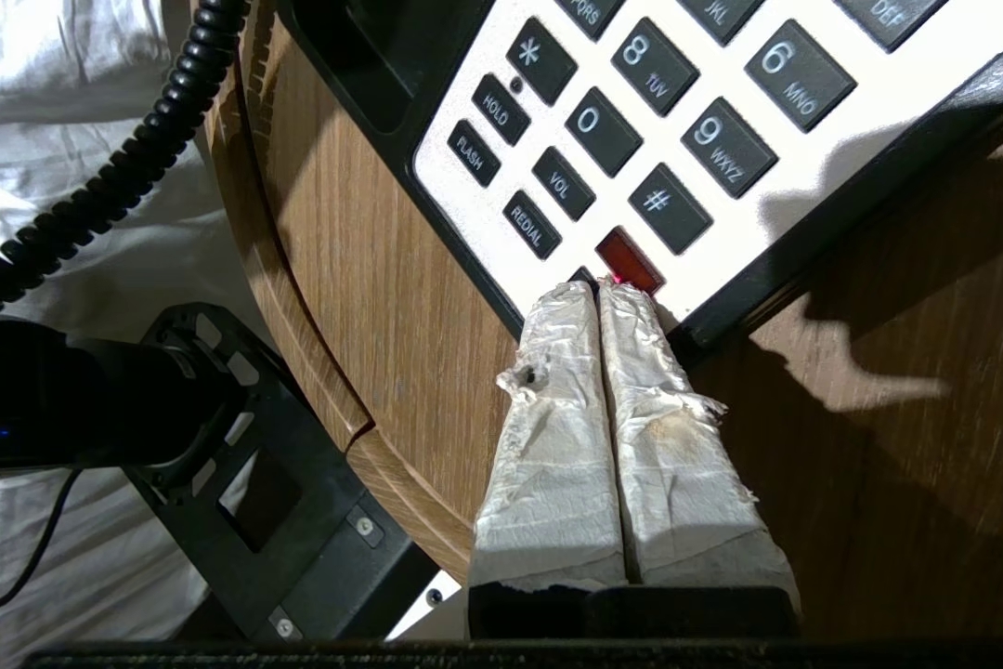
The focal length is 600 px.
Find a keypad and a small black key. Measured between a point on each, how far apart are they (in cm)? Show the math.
Keypad: pixel (538, 57), depth ≈ 12.1 cm
Small black key: pixel (794, 71), depth ≈ 9.4 cm
Gap in the image plane ≈ 4.3 cm
Depth gap = 12.1 - 9.4 = 2.7 cm
Total distance = √(gap in the image plane² + depth gap²) = √(4.3² + 2.7²) = 5.1 cm
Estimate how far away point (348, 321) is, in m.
0.221
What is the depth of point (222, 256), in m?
0.518
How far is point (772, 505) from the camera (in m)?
0.153
